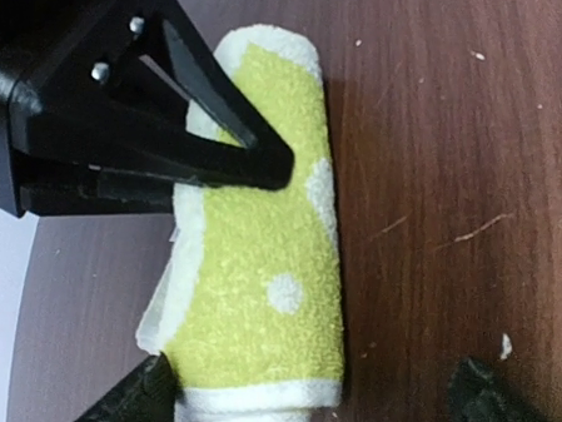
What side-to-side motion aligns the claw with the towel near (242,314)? 1.7 cm to the left
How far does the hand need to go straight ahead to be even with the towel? 1.1 cm
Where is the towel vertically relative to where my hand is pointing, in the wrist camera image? 1.3 cm up
